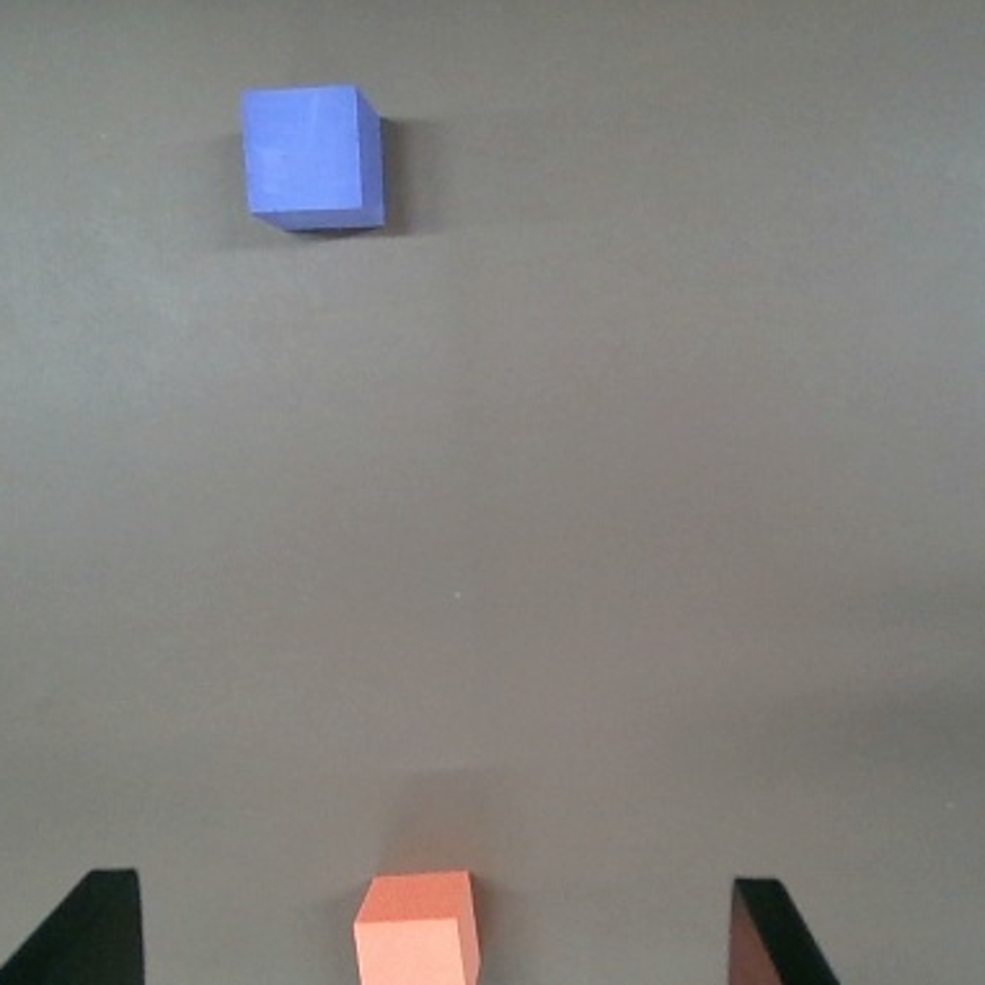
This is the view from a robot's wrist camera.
- If a person nudged the orange block at (414, 926) into line with the gripper, toward which side of the image would they nudge it? Answer in JSON.
- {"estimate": "right"}
- Can you say whether moving the gripper left would take it away from the blue block at (311, 138)? Answer in JSON.
- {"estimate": false}
- If the gripper travels 200 millimeters the way it's pointing, do its fingertips pass the point level with the blue block at (311, 138)? Answer in JSON.
- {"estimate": false}
- Hey, if I nudge the gripper 500 millimeters forward, are the fingertips going to end up short of the orange block at (414, 926)? Answer in JSON.
- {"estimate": false}
- what vertical direction in the picture gets the gripper away from the blue block at (311, 138), down or up? Answer in JSON.
- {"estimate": "down"}
- To get the blue block at (311, 138) to the orange block at (414, 926), which way does it have to go in the frame: down or up? Answer in JSON.
- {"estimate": "down"}
